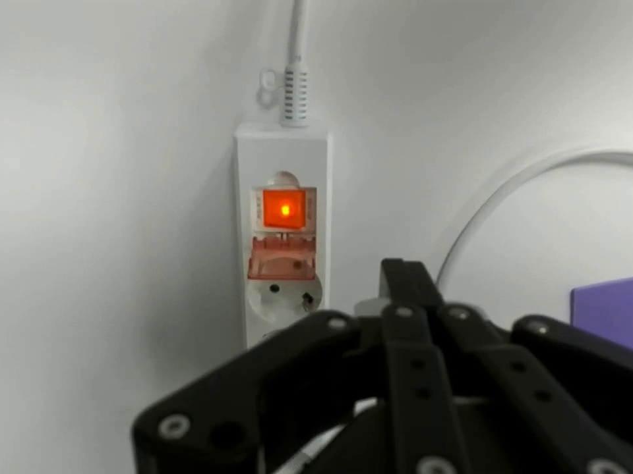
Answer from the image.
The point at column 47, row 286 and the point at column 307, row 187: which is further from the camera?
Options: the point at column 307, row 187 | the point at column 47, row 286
the point at column 47, row 286
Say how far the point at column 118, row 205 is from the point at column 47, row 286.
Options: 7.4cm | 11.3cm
7.4cm
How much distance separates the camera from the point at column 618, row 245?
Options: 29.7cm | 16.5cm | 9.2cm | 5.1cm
29.7cm
